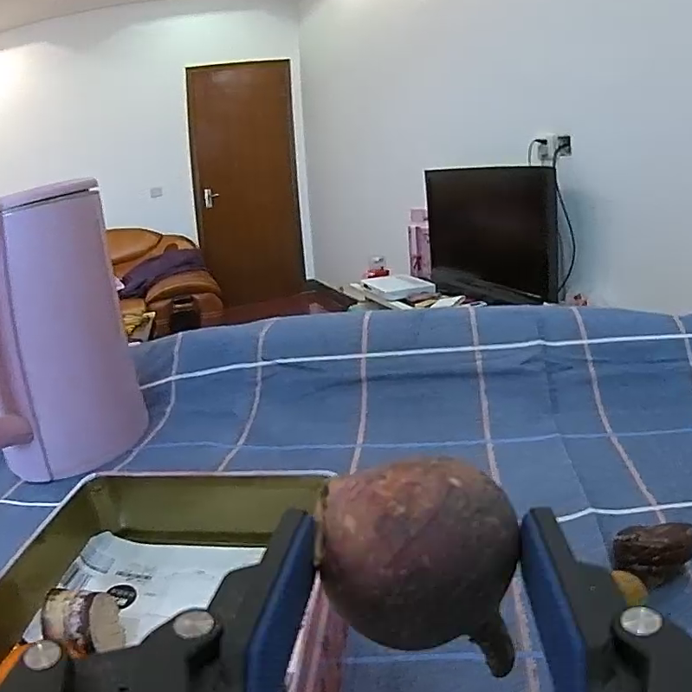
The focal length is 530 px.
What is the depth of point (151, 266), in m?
3.10
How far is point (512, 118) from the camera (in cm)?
176.6
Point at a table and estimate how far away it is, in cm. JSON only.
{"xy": [650, 402], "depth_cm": 38.1}
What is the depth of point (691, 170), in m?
1.18
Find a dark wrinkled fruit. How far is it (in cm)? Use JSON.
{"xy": [656, 546], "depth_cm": 21.3}
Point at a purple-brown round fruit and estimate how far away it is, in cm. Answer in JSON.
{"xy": [421, 558], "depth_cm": 10.3}
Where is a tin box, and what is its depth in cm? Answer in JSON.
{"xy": [1, 575], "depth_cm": 16.5}
